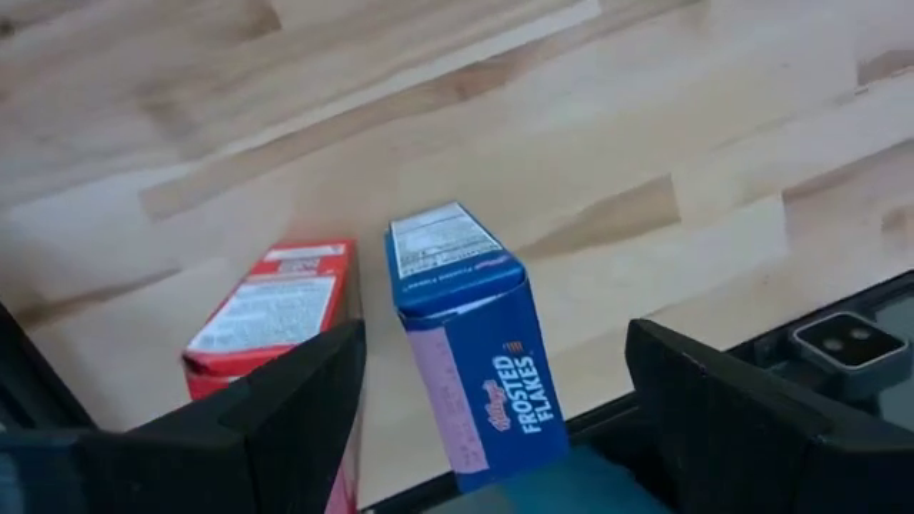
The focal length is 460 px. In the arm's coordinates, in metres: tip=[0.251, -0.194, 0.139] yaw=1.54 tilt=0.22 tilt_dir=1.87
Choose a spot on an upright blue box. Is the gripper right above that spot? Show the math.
Upright blue box: at (464, 336)
Where the gripper would land: (476, 301)
Error right in the image: about -0.004 m
Error up in the image: about -0.010 m
Image right, in the arm's axes = (cos(yaw), sin(yaw)) = (cos(1.54), sin(1.54)) = (0.031, 1.000)
Image up, in the arm's axes = (-sin(yaw), cos(yaw)) = (-1.000, 0.031)
Move = error right * image right + error up * image up = -0.004 * (0.031, 1.000) + (-0.010) * (-1.000, 0.031) = (0.010, -0.004) m
New position = tip + move = (0.251, -0.194) + (0.010, -0.004) = (0.261, -0.198) m
Distance to move = sqrt(0.010^2 + (-0.004)^2) = 0.011 m
Lined up (within 0.02 m)? 0.011 < 0.02, so yes
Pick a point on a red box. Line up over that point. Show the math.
Red box: at (272, 309)
Where the gripper would land: (476, 301)
Error right in the image: about -0.064 m
Error up in the image: about -0.012 m
Image right, in the arm's axes = (cos(yaw), sin(yaw)) = (cos(1.54), sin(1.54)) = (0.031, 1.000)
Image up, in the arm's axes = (-sin(yaw), cos(yaw)) = (-1.000, 0.031)
Move = error right * image right + error up * image up = -0.064 * (0.031, 1.000) + (-0.012) * (-1.000, 0.031) = (0.010, -0.064) m
New position = tip + move = (0.251, -0.194) + (0.010, -0.064) = (0.261, -0.258) m
Distance to move = sqrt(0.010^2 + (-0.064)^2) = 0.065 m
Lined up before moving (within 0.02 m)? 0.065 >= 0.02, so no
